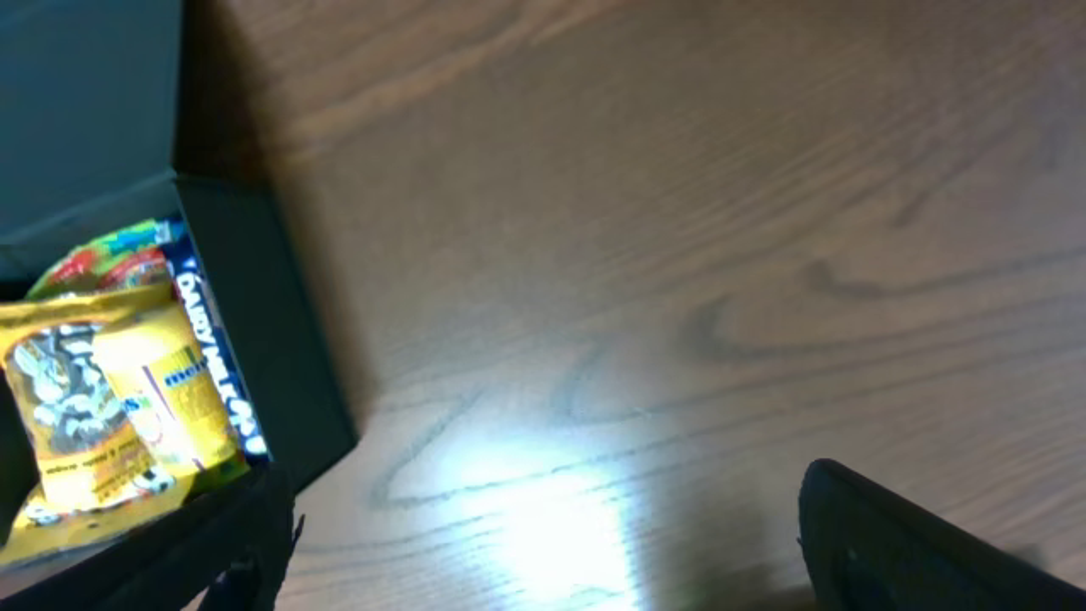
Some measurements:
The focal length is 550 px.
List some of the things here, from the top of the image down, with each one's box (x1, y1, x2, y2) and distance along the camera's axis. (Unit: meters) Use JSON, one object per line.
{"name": "black box", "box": [0, 0, 358, 524], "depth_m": 0.315}
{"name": "colorful candy bag", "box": [27, 219, 183, 299], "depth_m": 0.346}
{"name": "colorful candy bag", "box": [161, 236, 268, 460], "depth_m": 0.301}
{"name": "yellow snack bag", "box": [0, 283, 171, 511], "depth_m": 0.321}
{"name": "yellow snack bag", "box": [93, 304, 239, 477], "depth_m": 0.299}
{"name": "yellow snack bag", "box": [0, 467, 193, 569], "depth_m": 0.330}

